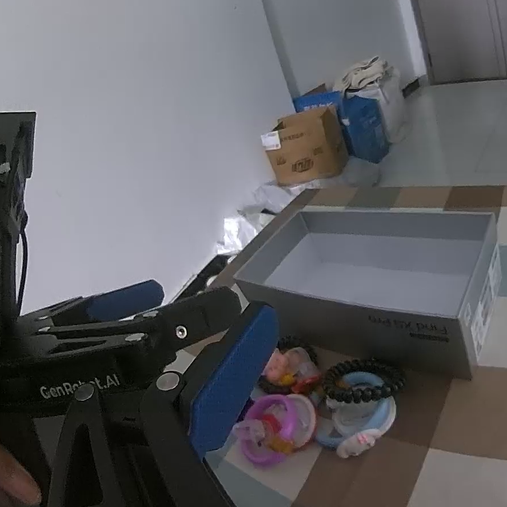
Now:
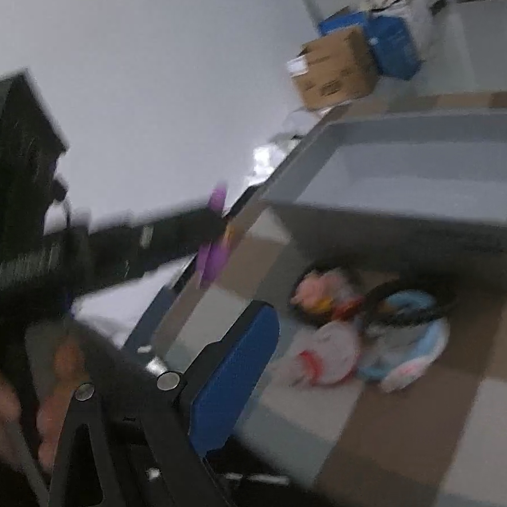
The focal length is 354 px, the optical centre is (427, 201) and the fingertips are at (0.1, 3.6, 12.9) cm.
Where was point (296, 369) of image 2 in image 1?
[260, 433]
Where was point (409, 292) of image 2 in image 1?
[363, 373]
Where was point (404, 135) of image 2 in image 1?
[366, 228]
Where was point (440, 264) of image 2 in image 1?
[391, 350]
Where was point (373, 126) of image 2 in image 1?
[337, 217]
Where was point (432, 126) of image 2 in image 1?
[391, 222]
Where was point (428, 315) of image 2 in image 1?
[380, 393]
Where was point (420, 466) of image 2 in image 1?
out of view
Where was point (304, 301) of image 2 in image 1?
[269, 373]
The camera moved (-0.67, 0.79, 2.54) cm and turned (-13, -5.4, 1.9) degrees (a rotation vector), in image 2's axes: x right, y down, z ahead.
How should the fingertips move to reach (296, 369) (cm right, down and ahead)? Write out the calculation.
In image 1: (260, 433)
Lens distortion: too large to triangulate
Estimated depth ≈ 19.6 cm
Right of the camera ≈ -8.4 cm
Down from the camera ≈ 10.7 cm
Offset = (right, down, depth) − fingertips = (-8.4, 10.7, 19.6) − (0.1, 3.6, 12.9) = (-8.5, 7.1, 6.7) cm
Between the fingers? no
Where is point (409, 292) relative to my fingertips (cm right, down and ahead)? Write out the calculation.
In image 1: (363, 373)
Lens distortion: too large to triangulate
Estimated depth ≈ 20.7 cm
Right of the camera ≈ -1.1 cm
Down from the camera ≈ 5.5 cm
Offset = (right, down, depth) − fingertips = (-1.1, 5.5, 20.7) − (0.1, 3.6, 12.9) = (-1.2, 1.9, 7.8) cm
Between the fingers? no
